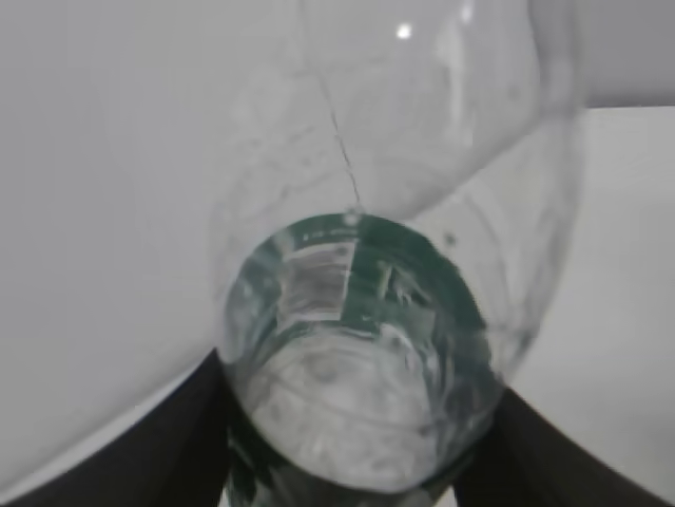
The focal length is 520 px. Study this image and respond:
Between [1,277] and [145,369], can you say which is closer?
[1,277]

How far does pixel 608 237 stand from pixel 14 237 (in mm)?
421

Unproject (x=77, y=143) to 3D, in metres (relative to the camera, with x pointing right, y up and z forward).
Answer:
(-0.160, 0.057, 0.322)

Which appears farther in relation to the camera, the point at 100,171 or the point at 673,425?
the point at 100,171

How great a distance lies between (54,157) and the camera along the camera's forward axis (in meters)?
0.319

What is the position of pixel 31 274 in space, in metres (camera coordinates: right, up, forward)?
(-0.191, -0.024, 0.327)

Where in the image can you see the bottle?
[370, 349]

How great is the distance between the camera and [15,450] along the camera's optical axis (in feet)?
1.114

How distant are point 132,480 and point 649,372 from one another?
0.962 feet

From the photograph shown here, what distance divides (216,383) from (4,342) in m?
0.294

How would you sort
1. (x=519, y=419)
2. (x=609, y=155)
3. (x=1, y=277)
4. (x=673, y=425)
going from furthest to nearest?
1. (x=609, y=155)
2. (x=1, y=277)
3. (x=673, y=425)
4. (x=519, y=419)

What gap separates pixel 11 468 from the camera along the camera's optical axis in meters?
0.340

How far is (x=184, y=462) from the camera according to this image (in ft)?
0.258

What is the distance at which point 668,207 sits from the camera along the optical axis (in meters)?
0.426

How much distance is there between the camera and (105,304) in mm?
359

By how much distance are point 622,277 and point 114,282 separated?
351 mm

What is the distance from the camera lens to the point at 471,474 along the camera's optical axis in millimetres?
99

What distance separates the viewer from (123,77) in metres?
0.323
